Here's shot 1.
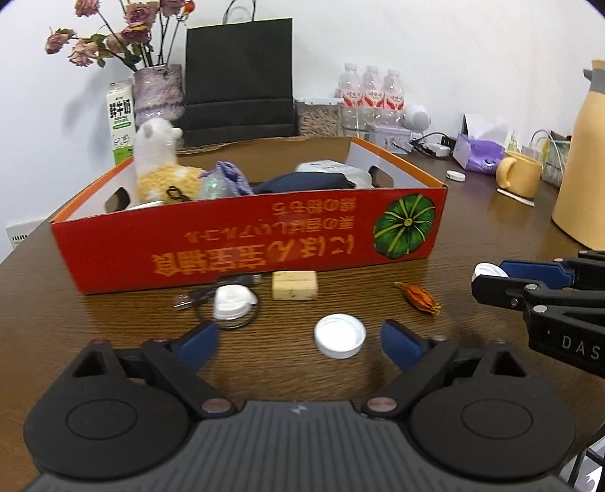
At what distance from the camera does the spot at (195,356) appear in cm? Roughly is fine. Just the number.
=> 11
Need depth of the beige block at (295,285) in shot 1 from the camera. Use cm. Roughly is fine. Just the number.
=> 20
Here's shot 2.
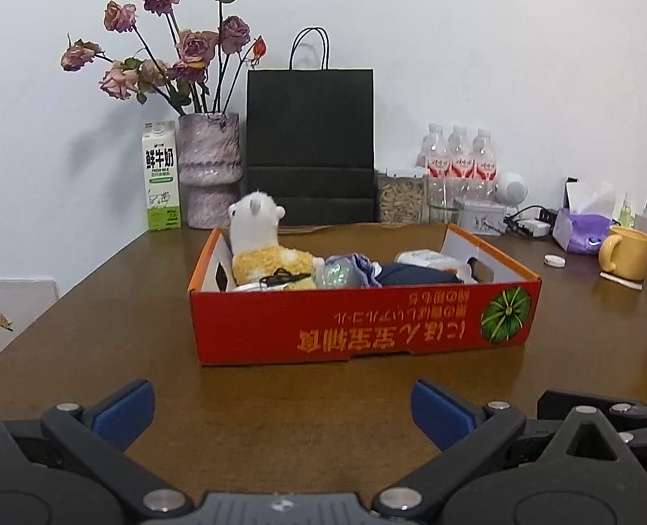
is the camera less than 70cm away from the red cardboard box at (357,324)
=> yes
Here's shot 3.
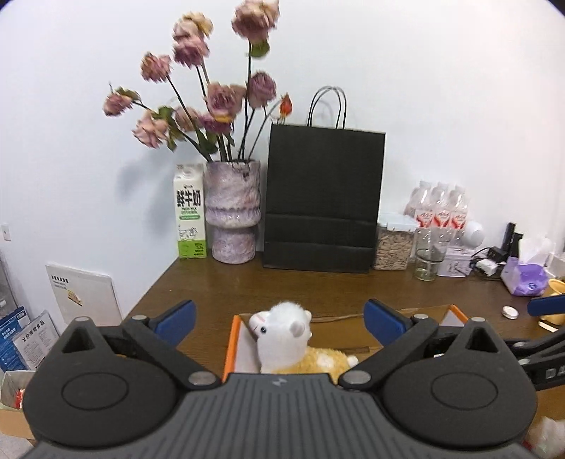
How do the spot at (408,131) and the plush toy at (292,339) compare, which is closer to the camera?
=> plush toy at (292,339)
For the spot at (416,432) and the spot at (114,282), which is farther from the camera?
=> spot at (114,282)
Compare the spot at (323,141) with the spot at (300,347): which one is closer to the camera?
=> spot at (300,347)
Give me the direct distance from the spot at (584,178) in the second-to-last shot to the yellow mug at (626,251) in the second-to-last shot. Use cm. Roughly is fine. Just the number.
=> 44
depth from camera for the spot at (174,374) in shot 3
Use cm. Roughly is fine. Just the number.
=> 6
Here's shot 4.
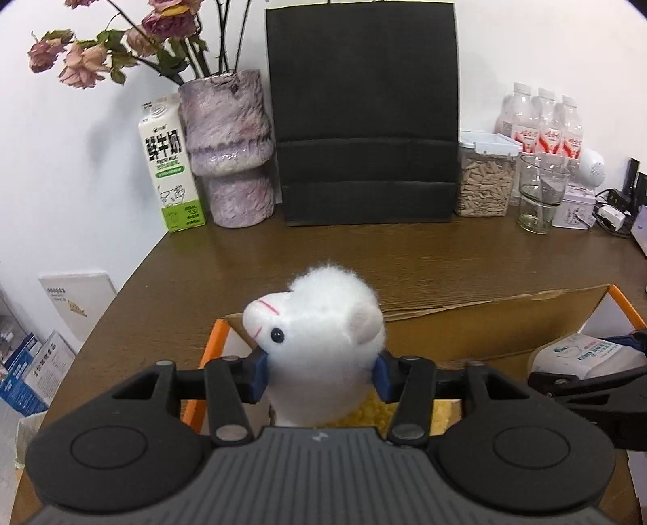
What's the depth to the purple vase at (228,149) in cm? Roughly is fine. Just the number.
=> 38
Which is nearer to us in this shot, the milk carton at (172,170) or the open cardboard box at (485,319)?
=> open cardboard box
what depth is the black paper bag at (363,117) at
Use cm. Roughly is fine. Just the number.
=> 36
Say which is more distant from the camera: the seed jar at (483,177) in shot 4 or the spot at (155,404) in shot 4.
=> seed jar at (483,177) in shot 4
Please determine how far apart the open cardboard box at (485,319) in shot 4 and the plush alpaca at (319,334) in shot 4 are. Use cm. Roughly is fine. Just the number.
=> 14
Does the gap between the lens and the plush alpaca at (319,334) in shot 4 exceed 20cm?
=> no
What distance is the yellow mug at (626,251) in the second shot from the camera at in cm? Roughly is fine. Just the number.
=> 58
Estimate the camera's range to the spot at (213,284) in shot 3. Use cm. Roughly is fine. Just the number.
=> 54
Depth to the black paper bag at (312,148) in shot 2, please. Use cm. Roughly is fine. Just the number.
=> 78
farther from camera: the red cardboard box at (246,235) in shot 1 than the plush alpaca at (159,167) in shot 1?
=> no
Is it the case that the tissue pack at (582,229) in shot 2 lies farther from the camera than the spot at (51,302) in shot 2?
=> no
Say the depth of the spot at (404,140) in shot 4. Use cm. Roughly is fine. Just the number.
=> 37
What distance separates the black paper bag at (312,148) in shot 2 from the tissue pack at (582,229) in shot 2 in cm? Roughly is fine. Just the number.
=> 58
